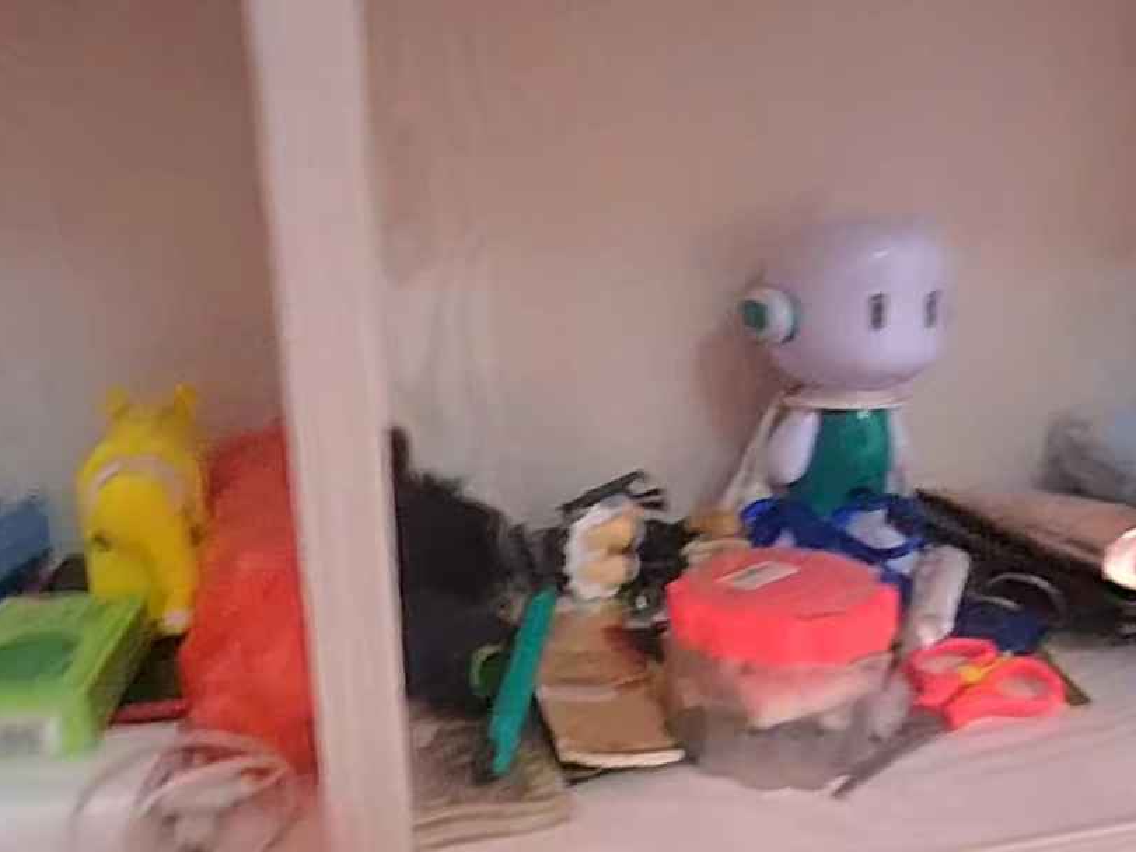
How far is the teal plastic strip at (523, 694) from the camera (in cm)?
33.0
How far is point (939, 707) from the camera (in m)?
0.344
